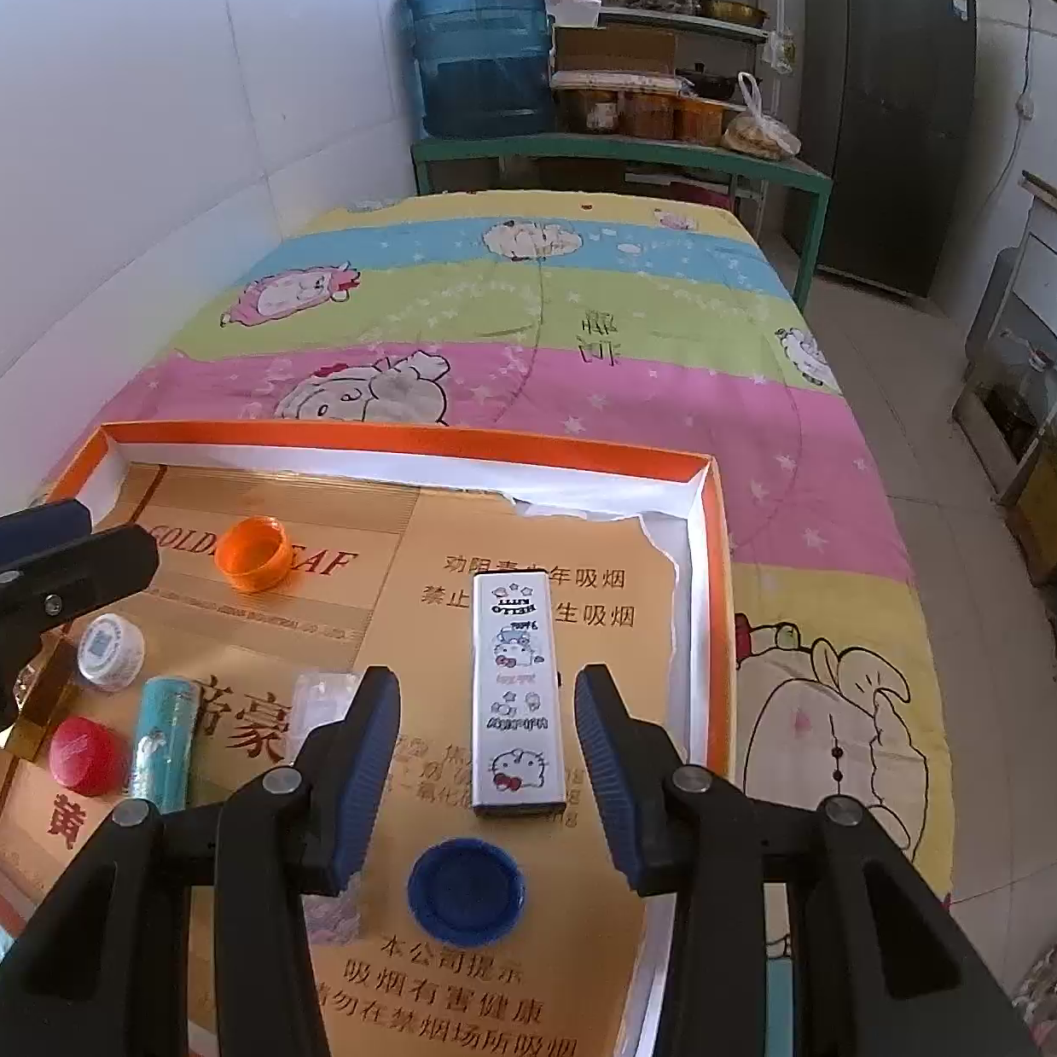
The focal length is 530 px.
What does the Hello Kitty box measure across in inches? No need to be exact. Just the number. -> 1
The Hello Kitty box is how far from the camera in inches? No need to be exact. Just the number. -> 5
